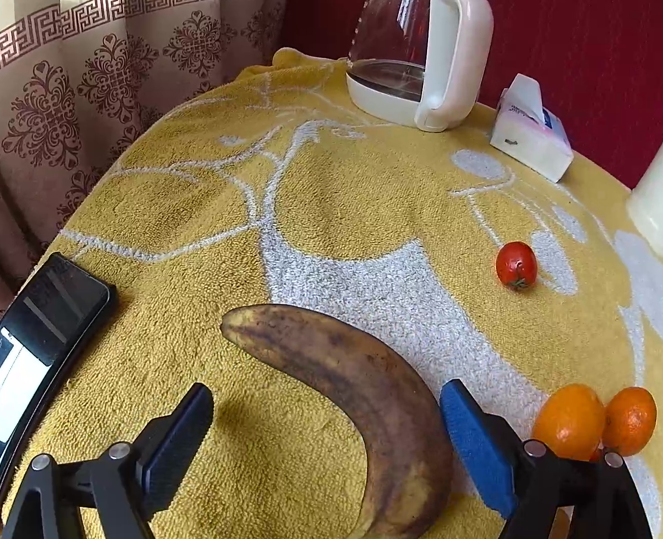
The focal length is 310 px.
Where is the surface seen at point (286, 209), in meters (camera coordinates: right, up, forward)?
(-0.027, 0.036, 0.185)

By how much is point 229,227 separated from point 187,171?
7.7cm

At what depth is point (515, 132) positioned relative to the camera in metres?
0.269

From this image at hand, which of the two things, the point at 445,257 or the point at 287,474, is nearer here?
the point at 287,474

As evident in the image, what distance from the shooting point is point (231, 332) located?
0.121 m

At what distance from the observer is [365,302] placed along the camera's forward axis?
0.156 m

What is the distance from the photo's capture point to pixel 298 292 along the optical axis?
154 mm

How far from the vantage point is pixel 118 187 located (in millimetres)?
190

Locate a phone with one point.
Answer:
(23,370)

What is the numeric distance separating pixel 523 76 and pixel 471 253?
318 millimetres

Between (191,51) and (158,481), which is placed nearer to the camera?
(158,481)

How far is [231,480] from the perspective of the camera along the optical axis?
0.314 ft

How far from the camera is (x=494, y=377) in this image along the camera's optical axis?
135 millimetres

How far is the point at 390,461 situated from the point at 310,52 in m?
1.015

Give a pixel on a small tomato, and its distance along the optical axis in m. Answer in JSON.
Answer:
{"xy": [515, 265], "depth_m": 0.161}

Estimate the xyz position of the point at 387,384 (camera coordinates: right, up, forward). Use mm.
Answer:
(20, -41, 105)

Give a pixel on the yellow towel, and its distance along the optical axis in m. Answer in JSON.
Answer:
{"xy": [339, 202], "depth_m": 0.199}

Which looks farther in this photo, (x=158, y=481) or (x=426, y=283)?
(x=426, y=283)

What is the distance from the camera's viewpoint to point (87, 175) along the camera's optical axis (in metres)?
0.303

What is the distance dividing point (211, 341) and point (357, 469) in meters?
0.084
